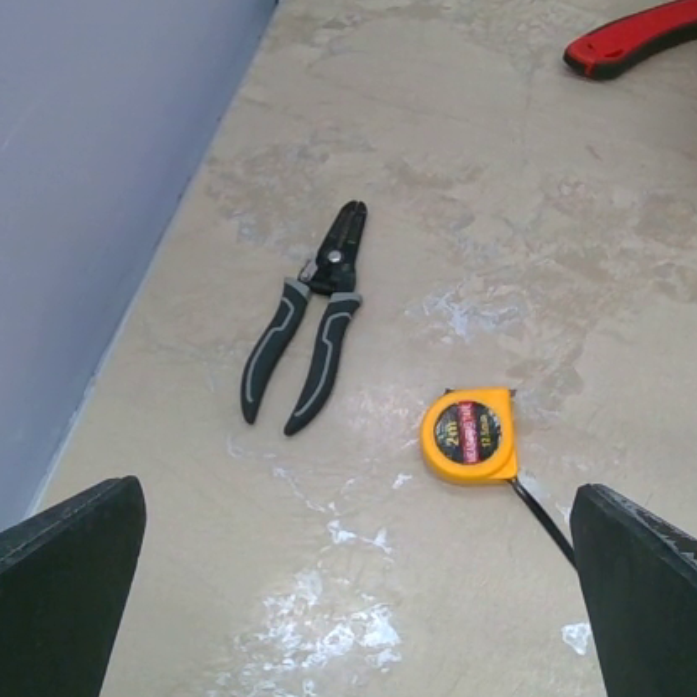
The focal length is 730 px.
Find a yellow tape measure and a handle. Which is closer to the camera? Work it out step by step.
Yellow tape measure: at (464, 439), depth ≈ 43.1 cm
Handle: at (345, 301), depth ≈ 48.5 cm
Compare the depths: 43.1 < 48.5
Closer: yellow tape measure
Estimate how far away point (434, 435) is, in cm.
43.4
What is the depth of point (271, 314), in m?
0.496
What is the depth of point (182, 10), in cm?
52.4
